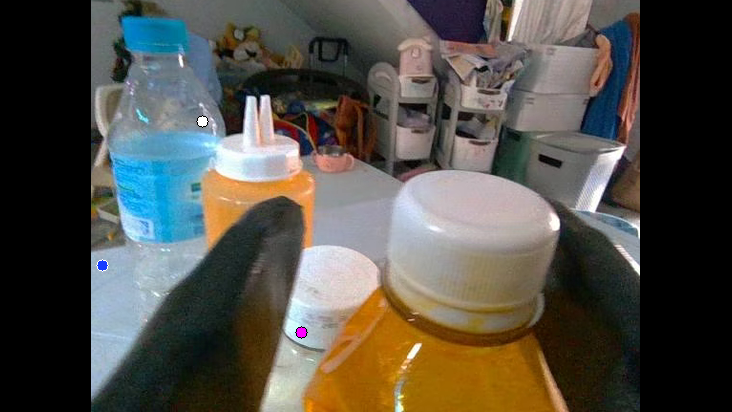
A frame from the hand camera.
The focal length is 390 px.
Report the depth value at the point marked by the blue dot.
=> 35.2 centimeters.
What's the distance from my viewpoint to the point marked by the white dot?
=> 22.7 centimeters.
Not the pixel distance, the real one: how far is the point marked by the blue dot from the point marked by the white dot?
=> 21.3 centimeters.
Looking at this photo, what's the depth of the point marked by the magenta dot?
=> 13.0 centimeters.
